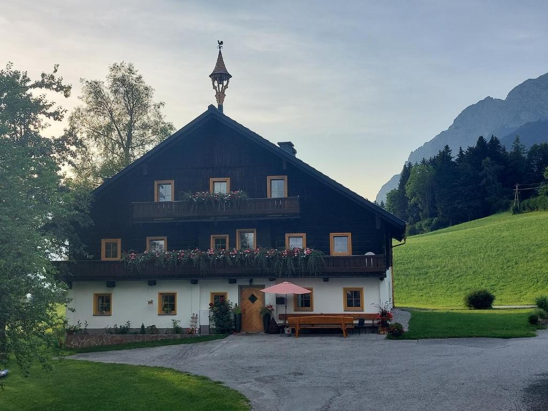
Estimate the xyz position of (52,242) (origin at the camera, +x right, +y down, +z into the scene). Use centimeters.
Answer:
(-1024, 172, 2691)

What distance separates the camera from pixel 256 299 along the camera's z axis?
29.1 meters

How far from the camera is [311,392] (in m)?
15.6

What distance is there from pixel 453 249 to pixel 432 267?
22.9 ft

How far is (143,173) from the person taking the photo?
103 ft

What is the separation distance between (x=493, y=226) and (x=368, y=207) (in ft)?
155

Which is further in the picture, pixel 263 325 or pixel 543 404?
pixel 263 325

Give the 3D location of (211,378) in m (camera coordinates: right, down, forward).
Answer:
(-1.95, 5.37, 18.03)

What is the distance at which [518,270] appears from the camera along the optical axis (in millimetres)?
51781

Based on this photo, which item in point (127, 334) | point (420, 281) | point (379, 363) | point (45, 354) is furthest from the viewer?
point (420, 281)

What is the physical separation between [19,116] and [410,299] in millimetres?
33280

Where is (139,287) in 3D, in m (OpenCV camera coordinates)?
(-6.84, 4.16, 29.66)

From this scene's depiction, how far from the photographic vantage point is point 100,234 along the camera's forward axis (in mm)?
30984

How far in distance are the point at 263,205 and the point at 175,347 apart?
8297mm

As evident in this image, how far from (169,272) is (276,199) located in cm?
636

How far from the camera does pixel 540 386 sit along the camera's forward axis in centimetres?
1480

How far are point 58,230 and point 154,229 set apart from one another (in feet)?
15.7

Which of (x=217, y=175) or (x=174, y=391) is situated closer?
(x=174, y=391)

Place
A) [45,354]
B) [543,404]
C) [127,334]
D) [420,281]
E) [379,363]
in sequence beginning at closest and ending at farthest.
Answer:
[543,404]
[45,354]
[379,363]
[127,334]
[420,281]

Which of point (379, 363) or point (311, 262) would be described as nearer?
point (379, 363)

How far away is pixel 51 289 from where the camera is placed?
52.5 ft

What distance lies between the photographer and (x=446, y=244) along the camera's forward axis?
65250 mm

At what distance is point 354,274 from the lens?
90.9ft
